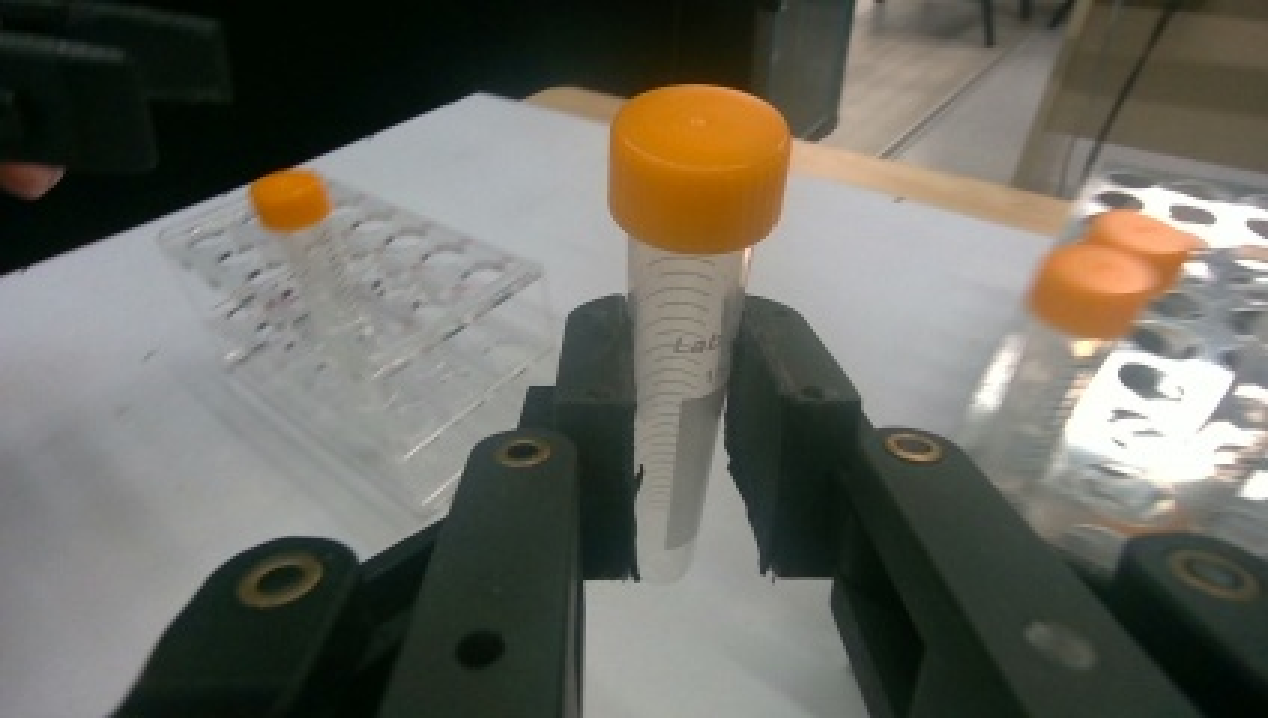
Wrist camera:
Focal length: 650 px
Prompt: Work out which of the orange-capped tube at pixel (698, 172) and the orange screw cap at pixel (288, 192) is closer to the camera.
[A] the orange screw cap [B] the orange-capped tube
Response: B

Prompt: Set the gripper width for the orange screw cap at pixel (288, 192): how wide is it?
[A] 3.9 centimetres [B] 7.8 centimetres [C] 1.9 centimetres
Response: C

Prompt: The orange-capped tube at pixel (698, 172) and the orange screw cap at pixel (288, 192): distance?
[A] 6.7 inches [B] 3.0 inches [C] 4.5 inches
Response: A

